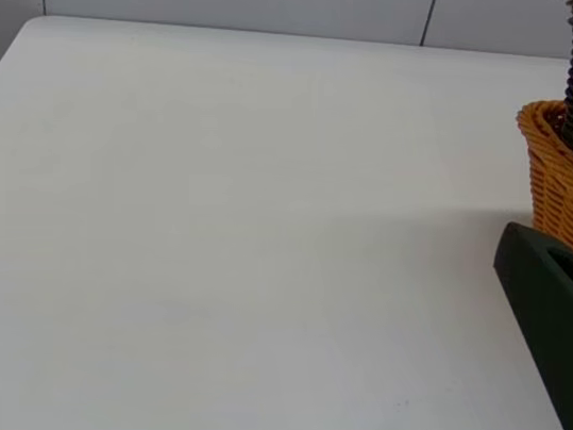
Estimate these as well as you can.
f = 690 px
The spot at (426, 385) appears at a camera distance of 38.2 cm.
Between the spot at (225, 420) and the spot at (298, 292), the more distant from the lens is the spot at (298, 292).
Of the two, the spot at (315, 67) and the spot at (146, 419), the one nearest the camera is the spot at (146, 419).
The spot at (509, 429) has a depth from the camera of 36.8 cm.
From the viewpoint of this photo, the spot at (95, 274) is 40.9 cm away.
